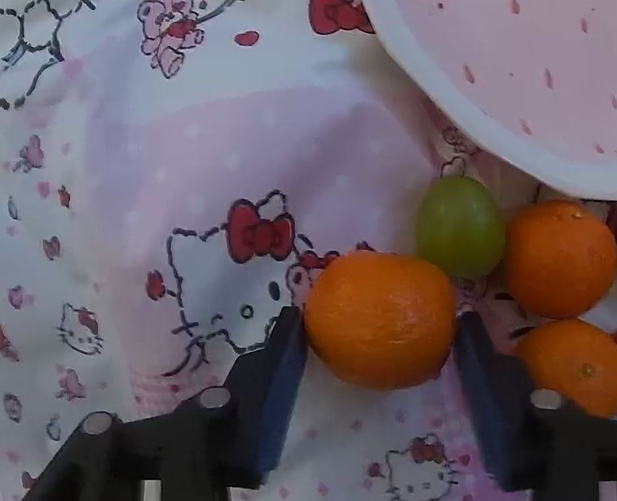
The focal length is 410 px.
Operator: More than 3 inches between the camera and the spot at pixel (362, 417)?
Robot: Yes.
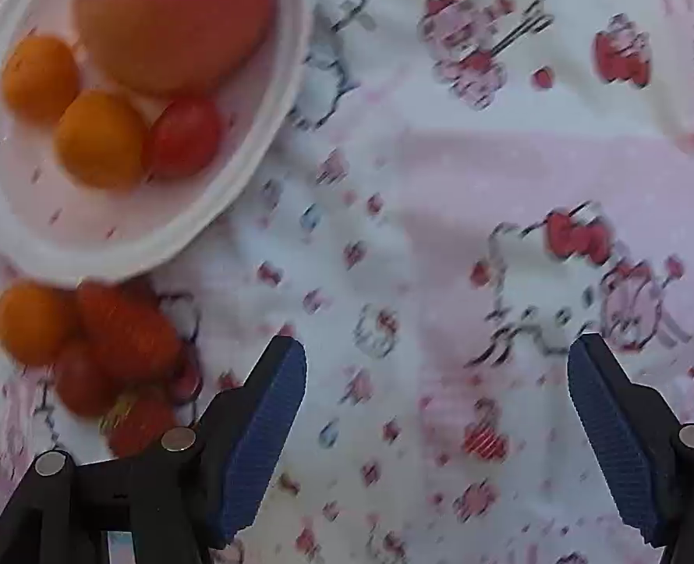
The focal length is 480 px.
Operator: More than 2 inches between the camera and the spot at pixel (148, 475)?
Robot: Yes.
